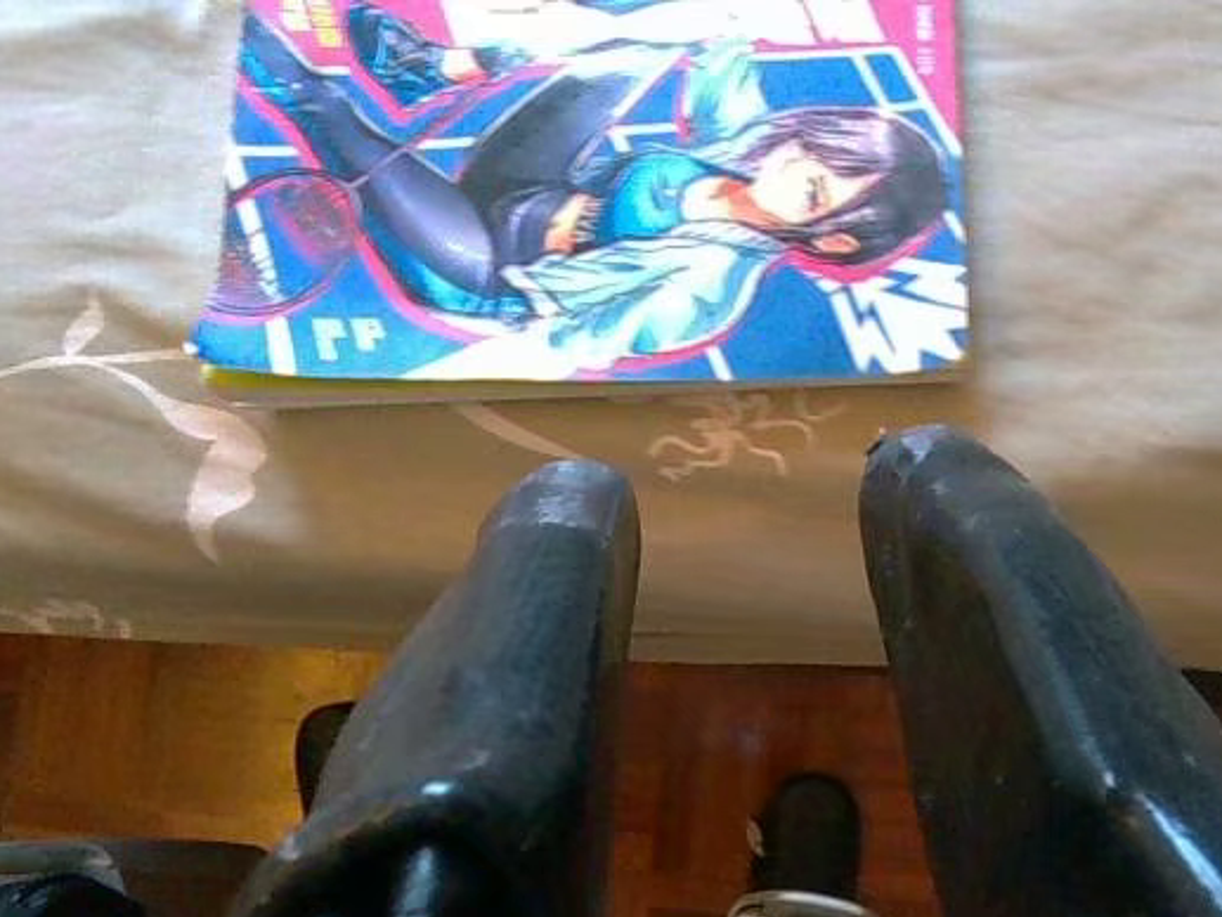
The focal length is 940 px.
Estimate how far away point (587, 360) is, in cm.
25.9
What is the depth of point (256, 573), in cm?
31.3
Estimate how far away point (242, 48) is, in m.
0.275
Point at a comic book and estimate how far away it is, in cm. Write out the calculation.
Location: (499, 194)
Opposite edges: (228, 200), (963, 200)
Size in the image = 963 - 228 = 735 px
Physical size ~ 20.8 cm
Depth = focal length * physical size / size in the image = 940 * 20.8 / 735 = 26.6 cm
